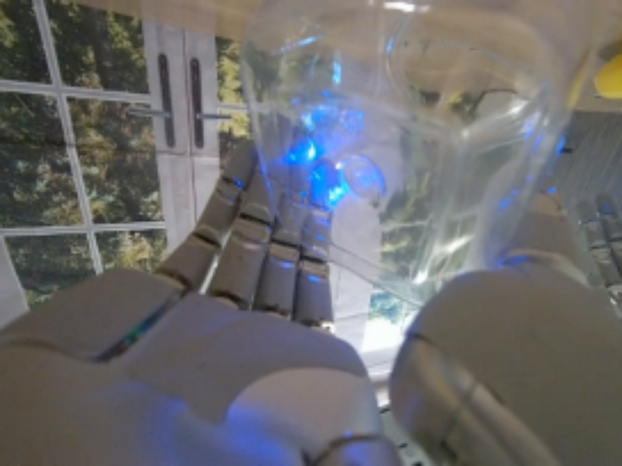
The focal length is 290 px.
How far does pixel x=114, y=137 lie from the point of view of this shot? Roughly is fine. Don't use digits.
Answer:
Four hundred sixty millimetres
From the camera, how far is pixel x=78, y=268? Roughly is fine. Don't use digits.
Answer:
Five hundred nine millimetres
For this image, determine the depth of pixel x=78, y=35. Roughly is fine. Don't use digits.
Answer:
Four hundred six millimetres
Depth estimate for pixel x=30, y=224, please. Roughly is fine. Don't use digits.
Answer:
Four hundred sixty-one millimetres
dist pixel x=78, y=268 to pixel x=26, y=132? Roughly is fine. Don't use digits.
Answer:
Two hundred ten millimetres
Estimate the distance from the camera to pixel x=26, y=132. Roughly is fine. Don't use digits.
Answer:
Four hundred twenty-one millimetres
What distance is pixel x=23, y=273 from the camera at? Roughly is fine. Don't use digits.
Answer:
Four hundred eighty-two millimetres
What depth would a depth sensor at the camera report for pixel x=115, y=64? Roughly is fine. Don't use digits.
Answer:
Four hundred thirty millimetres
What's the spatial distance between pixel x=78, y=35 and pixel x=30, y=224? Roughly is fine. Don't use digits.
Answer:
Two hundred seventy-four millimetres
